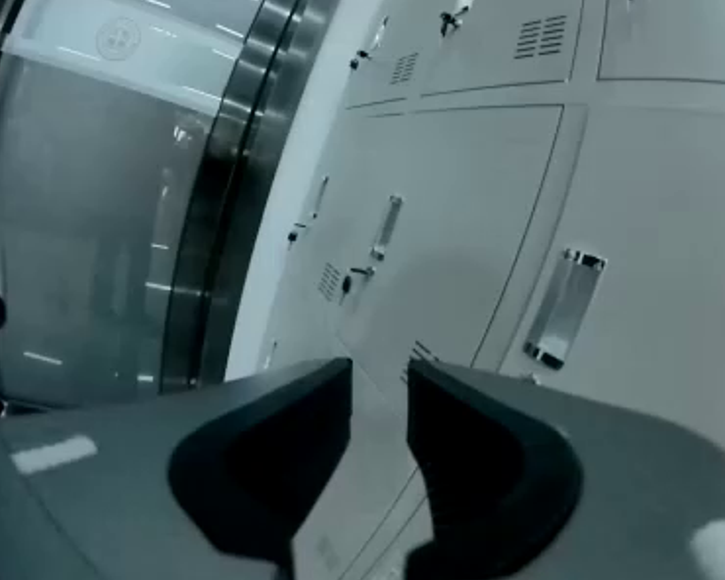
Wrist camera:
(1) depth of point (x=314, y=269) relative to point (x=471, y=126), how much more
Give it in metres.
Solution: In this image, point (x=314, y=269) is behind point (x=471, y=126) by roughly 0.323 meters.
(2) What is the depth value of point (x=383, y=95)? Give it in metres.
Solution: The distance between the lens and point (x=383, y=95) is 0.505 meters.
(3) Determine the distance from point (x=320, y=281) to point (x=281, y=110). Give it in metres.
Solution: Taking depth into account, point (x=320, y=281) and point (x=281, y=110) are 0.425 meters apart.
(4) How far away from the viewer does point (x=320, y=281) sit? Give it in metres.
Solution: The z-distance from the camera to point (x=320, y=281) is 0.622 meters.
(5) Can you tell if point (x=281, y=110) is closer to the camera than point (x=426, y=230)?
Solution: No.
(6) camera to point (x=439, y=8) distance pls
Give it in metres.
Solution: As far as I can tell, point (x=439, y=8) is 0.378 meters from the camera.
